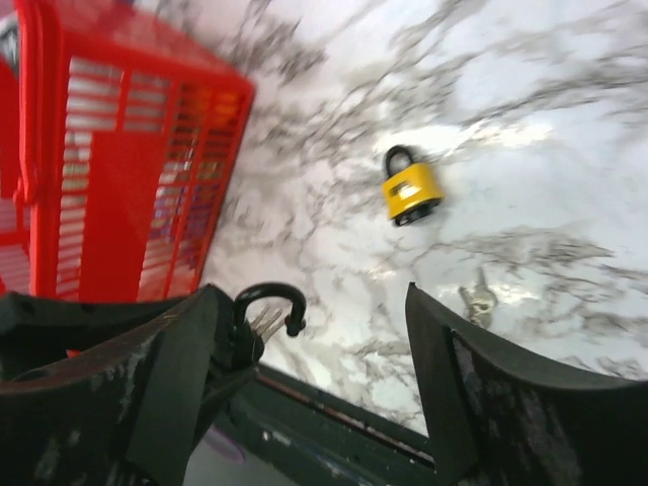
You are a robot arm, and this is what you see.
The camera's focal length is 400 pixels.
Is the surface at (362, 249) or is the surface at (490, 342) the farther one from the camera?
A) the surface at (362, 249) B) the surface at (490, 342)
A
Is the surface at (409, 450) or is the surface at (613, 292) the farther one from the camera?
A) the surface at (613, 292) B) the surface at (409, 450)
B
Is the surface at (63, 243) or is the surface at (543, 212) the farther one from the camera?
A) the surface at (543, 212) B) the surface at (63, 243)
B
In this picture, how far from the camera is the surface at (616, 193)?
A) 21.6 inches B) 43.8 inches C) 10.6 inches D) 5.2 inches
C
how far apart the surface at (543, 212) and the surface at (362, 249)
A) 6.8 inches B) 4.6 inches
A
Roughly how far is the surface at (613, 292) from the surface at (409, 450) in the actual scene?
A) 25.6 inches B) 10.2 inches C) 16.2 inches
B
Give the 3D distance separating the surface at (490, 342) and the surface at (63, 243).
A) 16.6 inches B) 30.4 inches C) 9.0 inches D) 55.9 inches
A
